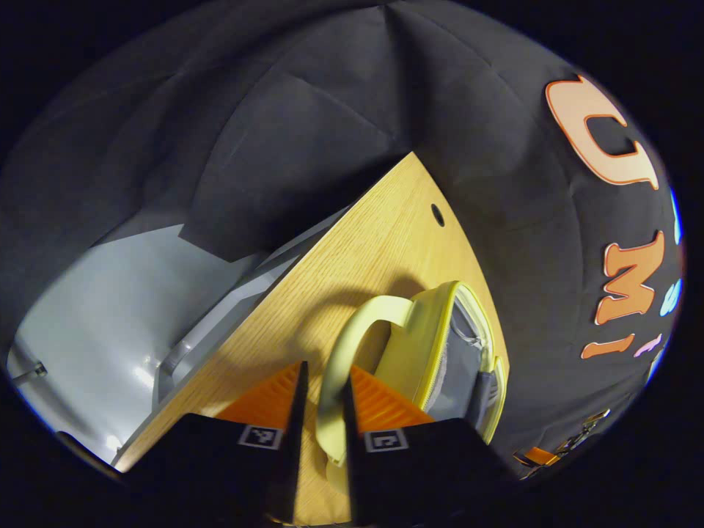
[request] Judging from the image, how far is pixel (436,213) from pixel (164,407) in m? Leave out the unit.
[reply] 0.545
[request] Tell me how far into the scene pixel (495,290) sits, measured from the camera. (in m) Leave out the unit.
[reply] 0.679
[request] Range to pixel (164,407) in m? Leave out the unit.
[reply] 0.070
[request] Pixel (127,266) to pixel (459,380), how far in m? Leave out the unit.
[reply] 0.980
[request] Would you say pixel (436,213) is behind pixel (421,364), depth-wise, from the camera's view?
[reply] yes
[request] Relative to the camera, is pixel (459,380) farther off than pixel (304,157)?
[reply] no
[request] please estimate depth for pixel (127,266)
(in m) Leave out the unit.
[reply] 0.536
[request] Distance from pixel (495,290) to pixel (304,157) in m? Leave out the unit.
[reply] 0.741
